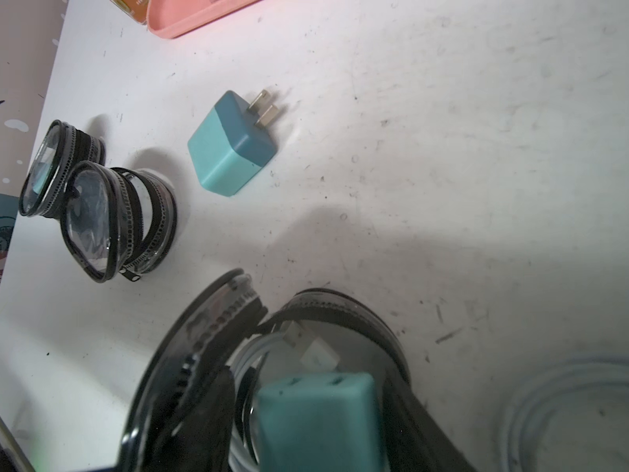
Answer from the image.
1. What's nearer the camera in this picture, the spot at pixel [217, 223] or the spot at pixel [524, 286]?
spot at pixel [524, 286]
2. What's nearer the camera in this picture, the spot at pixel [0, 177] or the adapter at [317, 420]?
adapter at [317, 420]
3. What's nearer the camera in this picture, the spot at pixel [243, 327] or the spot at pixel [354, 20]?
spot at pixel [243, 327]
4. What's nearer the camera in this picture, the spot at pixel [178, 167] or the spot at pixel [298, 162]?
spot at pixel [298, 162]
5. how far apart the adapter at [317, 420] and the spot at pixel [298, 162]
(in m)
0.119
